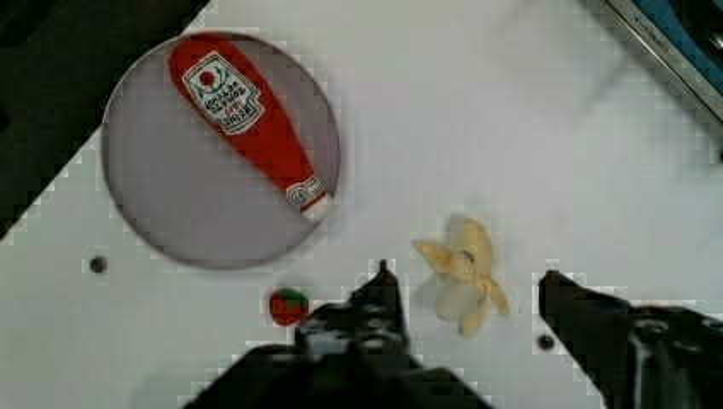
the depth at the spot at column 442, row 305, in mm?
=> 561
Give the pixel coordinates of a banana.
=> column 464, row 256
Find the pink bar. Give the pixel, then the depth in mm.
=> not visible
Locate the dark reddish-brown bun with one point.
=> not in this picture
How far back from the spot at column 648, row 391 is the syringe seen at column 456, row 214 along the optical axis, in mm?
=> not in this picture
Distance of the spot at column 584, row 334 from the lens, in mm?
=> 151
